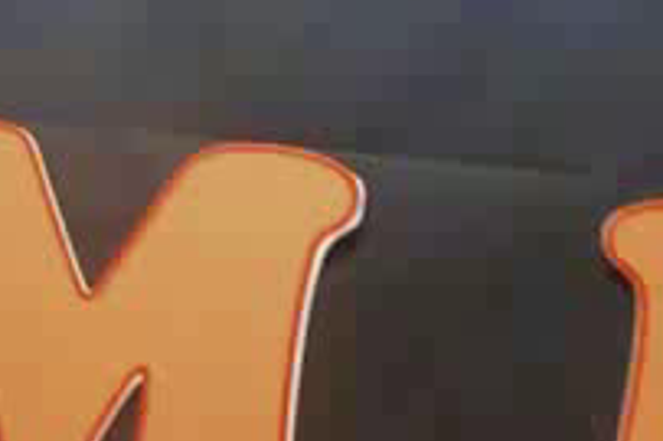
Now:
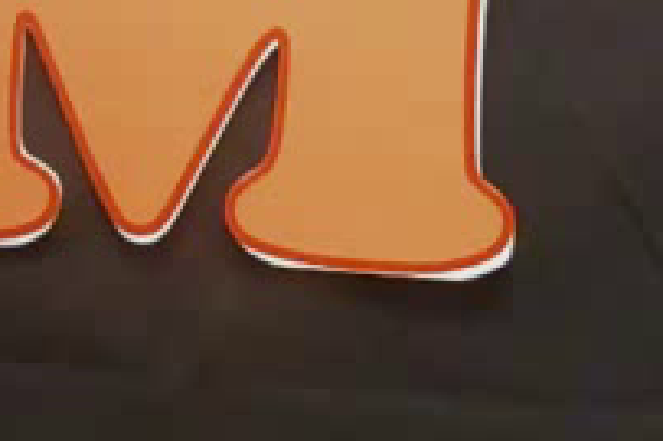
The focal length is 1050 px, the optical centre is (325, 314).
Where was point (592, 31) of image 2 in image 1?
[389, 373]
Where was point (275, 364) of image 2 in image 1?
out of view
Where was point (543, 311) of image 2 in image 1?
out of view
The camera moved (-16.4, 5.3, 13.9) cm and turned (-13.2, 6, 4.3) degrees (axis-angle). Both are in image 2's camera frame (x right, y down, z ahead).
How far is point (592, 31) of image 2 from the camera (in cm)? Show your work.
Same point in image 1: (389, 373)
Lens distortion: too large to triangulate
Estimated depth ≈ 49.8 cm
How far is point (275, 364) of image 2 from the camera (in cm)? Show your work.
Same point in image 1: out of view, so can't triangulate
Estimated depth ≈ 55.4 cm
